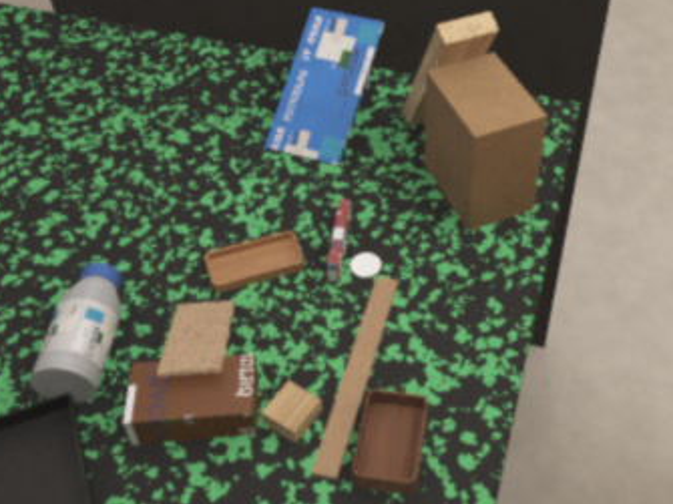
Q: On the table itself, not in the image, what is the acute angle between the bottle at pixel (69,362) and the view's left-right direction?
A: 85 deg
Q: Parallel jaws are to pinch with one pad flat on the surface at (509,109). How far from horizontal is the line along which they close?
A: 90 deg
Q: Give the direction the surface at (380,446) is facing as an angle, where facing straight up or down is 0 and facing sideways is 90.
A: 0 deg
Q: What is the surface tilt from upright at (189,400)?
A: 90 deg
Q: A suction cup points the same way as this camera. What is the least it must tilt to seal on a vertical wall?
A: 49 deg
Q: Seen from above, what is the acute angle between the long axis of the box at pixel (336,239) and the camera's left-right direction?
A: 82 deg
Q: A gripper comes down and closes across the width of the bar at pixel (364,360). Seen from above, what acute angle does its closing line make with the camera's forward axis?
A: 74 deg
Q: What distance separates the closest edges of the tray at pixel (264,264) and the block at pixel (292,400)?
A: 0.11 m
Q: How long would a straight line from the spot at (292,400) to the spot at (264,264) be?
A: 0.15 m
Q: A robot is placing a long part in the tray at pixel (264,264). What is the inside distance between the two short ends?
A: 0.07 m
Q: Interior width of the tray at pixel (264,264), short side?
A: 0.03 m
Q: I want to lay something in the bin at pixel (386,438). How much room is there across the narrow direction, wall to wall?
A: 0.04 m
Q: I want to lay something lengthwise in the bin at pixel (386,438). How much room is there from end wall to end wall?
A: 0.07 m
